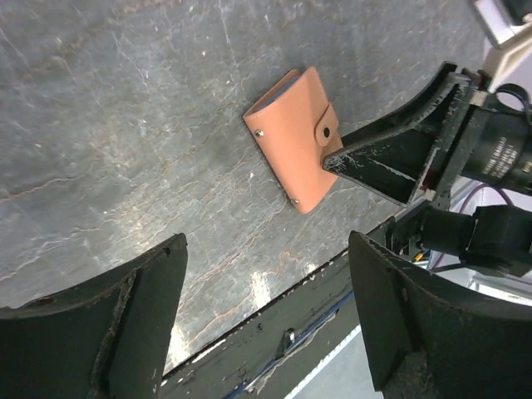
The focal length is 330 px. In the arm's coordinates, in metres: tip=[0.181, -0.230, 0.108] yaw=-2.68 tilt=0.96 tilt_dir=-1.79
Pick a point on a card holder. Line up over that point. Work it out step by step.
Card holder: pixel (293, 122)
Spot straight below the gripper: (169, 210)
Error right in the image ~ 0.098 m
Error up in the image ~ 0.061 m
Image right, in the arm's axes = (cos(yaw), sin(yaw)) = (cos(-2.68), sin(-2.68)) = (-0.895, -0.445)
Image up, in the arm's axes = (-sin(yaw), cos(yaw)) = (0.445, -0.895)
Move = error right * image right + error up * image up = 0.098 * (-0.895, -0.445) + 0.061 * (0.445, -0.895) = (-0.061, -0.098) m
Goal = tip + move = (0.181, -0.230) + (-0.061, -0.098) = (0.120, -0.328) m
Distance to move = sqrt((-0.061)**2 + (-0.098)**2) = 0.115 m
Lined up to begin with (within 0.02 m)? 0.115 >= 0.02, so no
